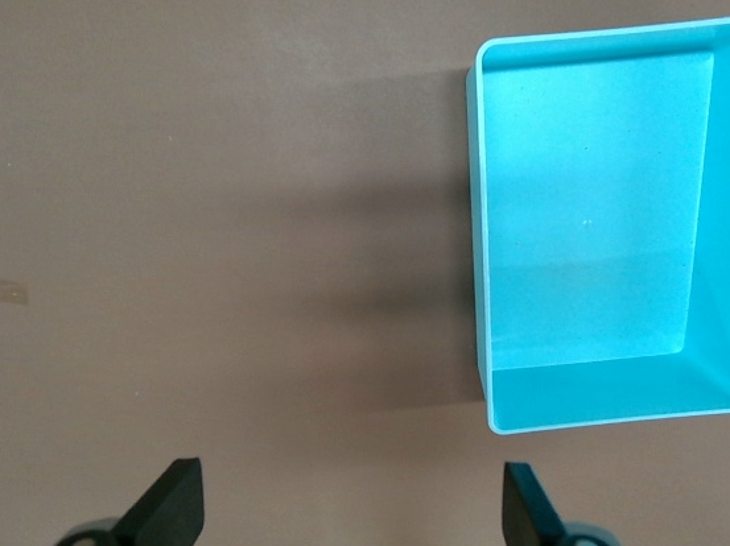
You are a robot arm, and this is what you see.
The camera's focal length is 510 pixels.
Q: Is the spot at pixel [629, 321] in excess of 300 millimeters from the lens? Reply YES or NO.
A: YES
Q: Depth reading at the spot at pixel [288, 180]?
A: Approximately 484 millimeters
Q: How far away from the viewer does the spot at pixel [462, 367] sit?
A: Approximately 532 millimeters
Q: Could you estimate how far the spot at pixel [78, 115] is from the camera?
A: Approximately 474 millimeters
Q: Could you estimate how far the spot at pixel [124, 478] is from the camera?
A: Approximately 580 millimeters
